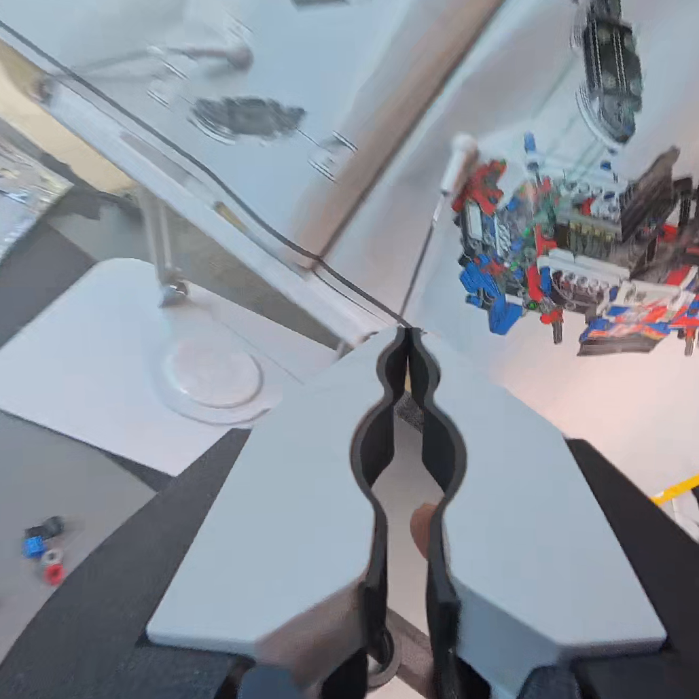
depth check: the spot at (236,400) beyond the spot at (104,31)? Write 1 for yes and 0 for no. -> 1
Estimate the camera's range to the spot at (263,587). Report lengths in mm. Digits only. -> 69
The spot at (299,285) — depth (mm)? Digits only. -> 248
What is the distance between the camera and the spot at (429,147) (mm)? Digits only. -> 232
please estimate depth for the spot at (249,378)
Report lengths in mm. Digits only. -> 406
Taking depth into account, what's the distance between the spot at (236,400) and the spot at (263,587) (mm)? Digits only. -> 324
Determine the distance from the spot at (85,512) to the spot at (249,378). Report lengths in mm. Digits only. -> 136
